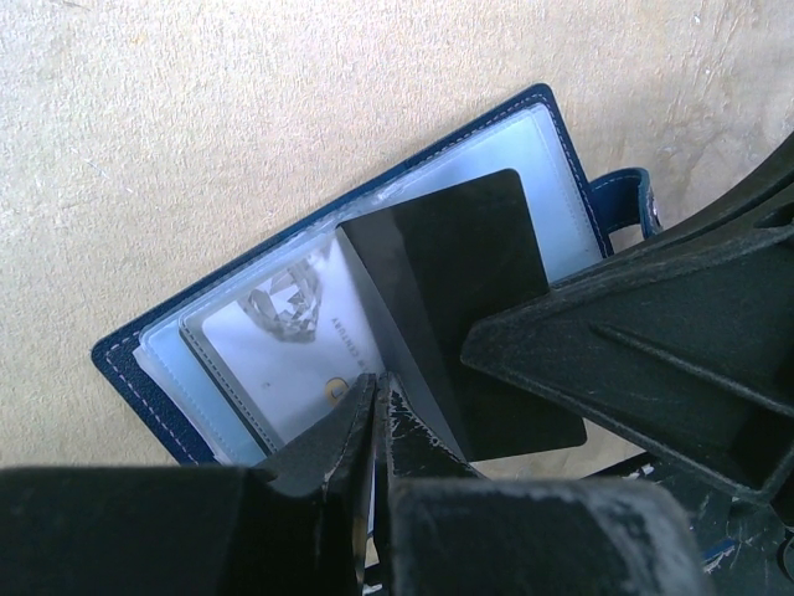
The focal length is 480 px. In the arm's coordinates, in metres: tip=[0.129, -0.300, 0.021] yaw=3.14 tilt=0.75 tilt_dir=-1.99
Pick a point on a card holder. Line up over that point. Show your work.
Card holder: pixel (622, 193)
Spot straight below the gripper: (364, 372)
Gap right in the picture ≈ 0.092 m
Gap up in the picture ≈ 0.060 m
Picture right, in the arm's axes = (cos(yaw), sin(yaw)) = (cos(3.14), sin(3.14)) = (-1.000, 0.002)
Picture up, in the arm's axes = (-sin(yaw), cos(yaw)) = (-0.002, -1.000)
Move = gap right × picture right + gap up × picture up = 0.092 × (-1.000, 0.002) + 0.060 × (-0.002, -1.000) = (-0.092, -0.060) m
Goal = tip + move = (0.129, -0.300) + (-0.092, -0.060) = (0.037, -0.360) m
Distance to move = √((-0.092)² + (-0.060)²) = 0.110 m
Lined up already (within 0.02 m)? 0.110 ≥ 0.02, so no
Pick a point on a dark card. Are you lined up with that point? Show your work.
Dark card: pixel (450, 257)
Spot straight below the gripper: (364, 372)
Gap right in the picture ≈ 0.018 m
Gap up in the picture ≈ 0.039 m
Picture right, in the arm's axes = (cos(yaw), sin(yaw)) = (cos(3.14), sin(3.14)) = (-1.000, 0.002)
Picture up, in the arm's axes = (-sin(yaw), cos(yaw)) = (-0.002, -1.000)
Move = gap right × picture right + gap up × picture up = 0.018 × (-1.000, 0.002) + 0.039 × (-0.002, -1.000) = (-0.018, -0.039) m
Goal = tip + move = (0.129, -0.300) + (-0.018, -0.039) = (0.111, -0.339) m
Distance to move = √((-0.018)² + (-0.039)²) = 0.043 m
Lined up (within 0.02 m)? 0.043 ≥ 0.02, so no
